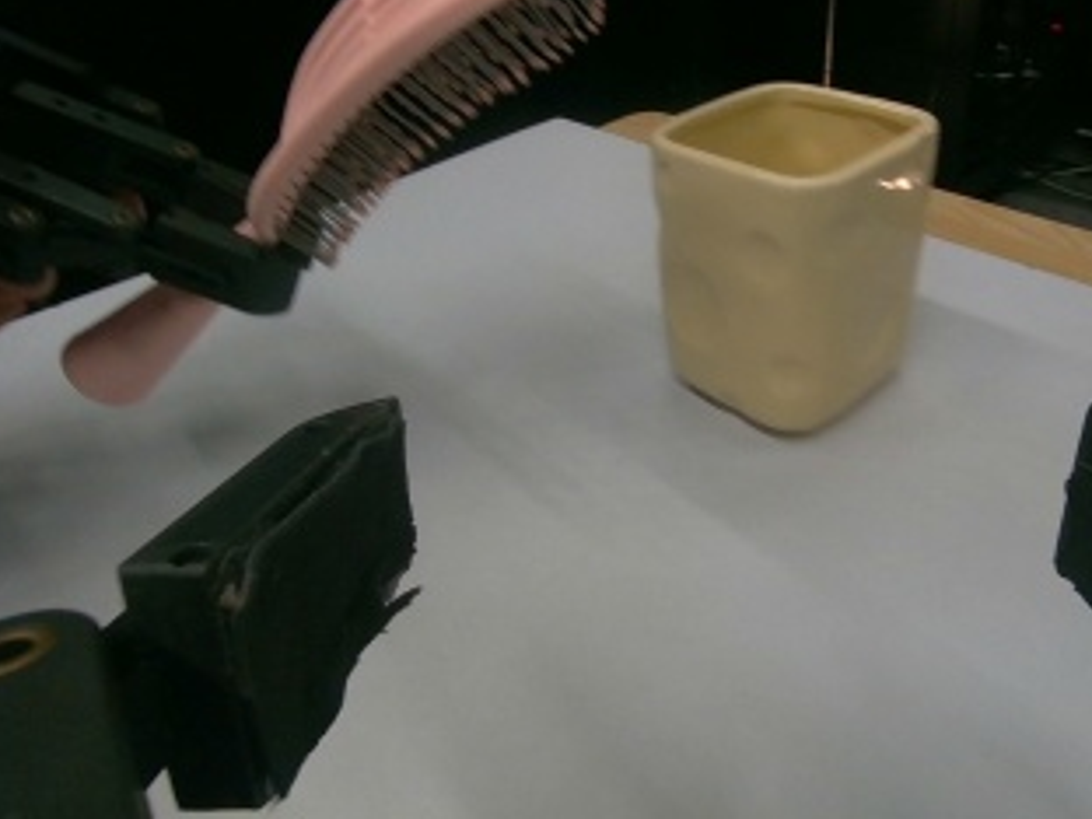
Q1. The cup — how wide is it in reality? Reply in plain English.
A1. Somewhere near 0.098 m.

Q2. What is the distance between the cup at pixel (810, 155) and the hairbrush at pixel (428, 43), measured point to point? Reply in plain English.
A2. 0.174 m or so.

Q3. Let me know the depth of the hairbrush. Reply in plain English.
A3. That's 0.192 m.

